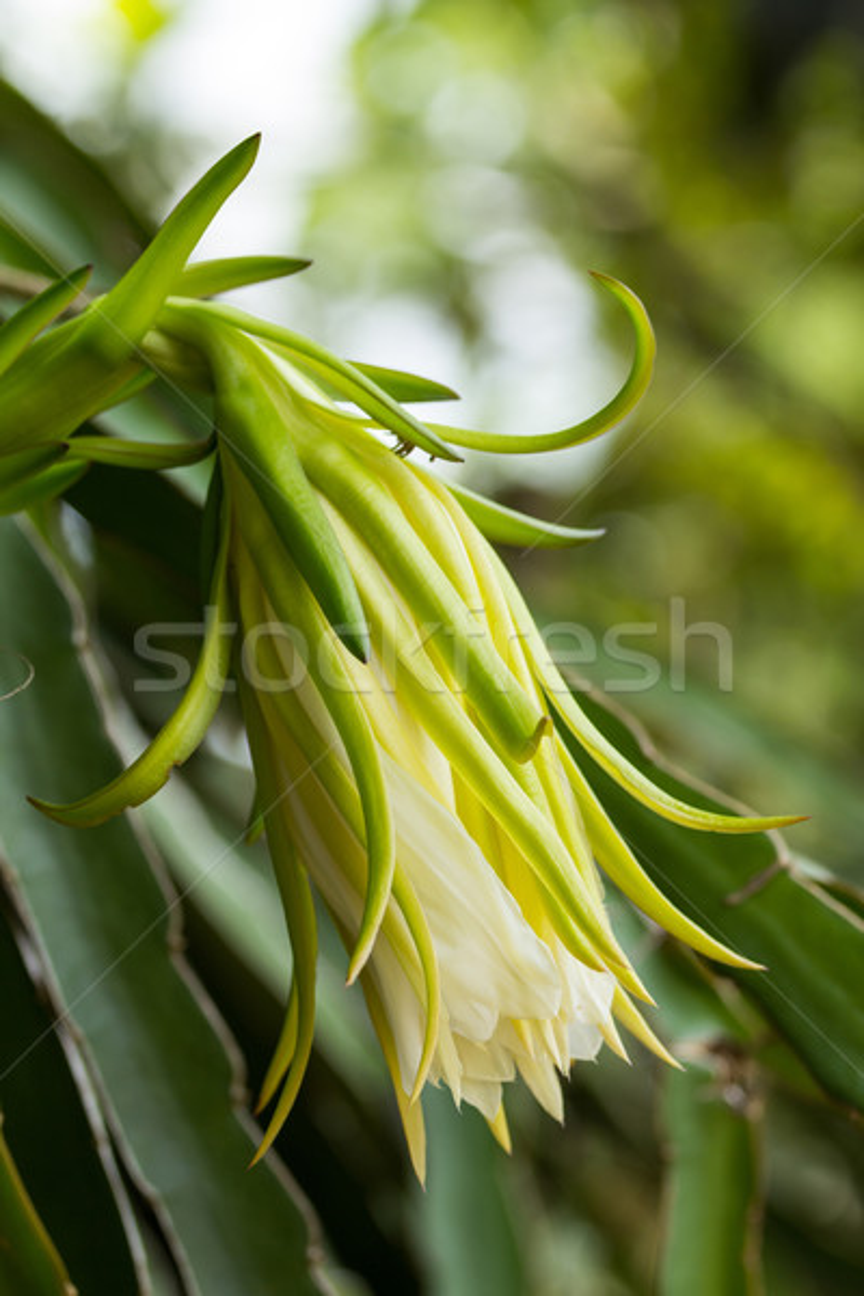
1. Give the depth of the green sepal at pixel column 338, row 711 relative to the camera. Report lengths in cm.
The green sepal at pixel column 338, row 711 sits about 32.6 centimeters away.
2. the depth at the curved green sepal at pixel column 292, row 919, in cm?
It's 34.1 centimeters away.
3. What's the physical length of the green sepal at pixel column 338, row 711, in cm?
Looks like 9.3 centimeters.
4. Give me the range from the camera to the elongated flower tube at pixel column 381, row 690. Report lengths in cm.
Around 33.6 centimeters.
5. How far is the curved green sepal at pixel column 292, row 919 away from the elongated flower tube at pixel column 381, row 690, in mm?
Approximately 48 millimeters.
